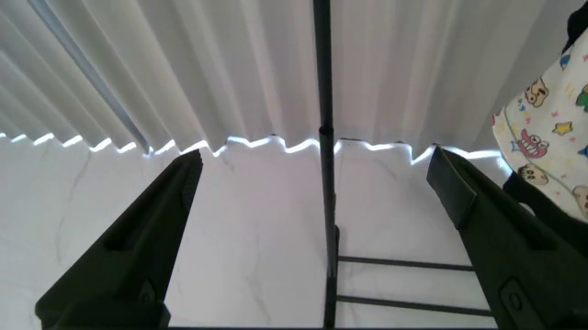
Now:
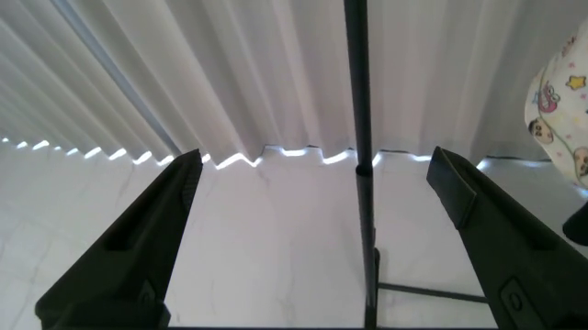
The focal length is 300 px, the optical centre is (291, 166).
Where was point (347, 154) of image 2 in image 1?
[309, 143]
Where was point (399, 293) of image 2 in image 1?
[357, 264]
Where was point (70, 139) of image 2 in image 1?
[18, 125]
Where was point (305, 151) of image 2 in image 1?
[268, 140]
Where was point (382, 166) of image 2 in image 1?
[342, 153]
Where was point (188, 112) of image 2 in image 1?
[153, 97]
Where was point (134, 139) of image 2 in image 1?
[94, 126]
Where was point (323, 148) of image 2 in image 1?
[286, 137]
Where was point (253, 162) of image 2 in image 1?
[217, 150]
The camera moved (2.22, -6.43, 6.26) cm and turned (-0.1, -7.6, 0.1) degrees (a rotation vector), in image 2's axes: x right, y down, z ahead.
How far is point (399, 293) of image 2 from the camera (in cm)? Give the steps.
Same point in image 1: (357, 264)
Lens distortion: small
Without the rotation = (357, 264) rotated by (0.1, 7.6, -0.1) degrees = (400, 267)
Shift in y = 267 - 293 = -26 px
Pixels from centre = 267 - 166 = 101 px
Depth = (focal length · move down - pixels from centre · move ahead) / shift = (300 · (-6.43) - 101 · 6.26) / (-26) = (-1929 - 632.26) / (-26) = -2561.26 / (-26) = 98.5 cm
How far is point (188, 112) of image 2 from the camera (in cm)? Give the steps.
Same point in image 1: (153, 97)
Lens distortion: small
Without the rotation = (153, 97) rotated by (0.1, 7.6, -0.1) degrees = (199, 100)
Shift in y = 100 - 112 = -12 px
Pixels from centre = 100 - 166 = -66 px
Depth = (focal length · move down - pixels from centre · move ahead) / shift = (300 · (-6.43) - (-66) · 6.26) / (-12) = (-1929 - (-413.16)) / (-12) = -1515.84 / (-12) = 126.3 cm
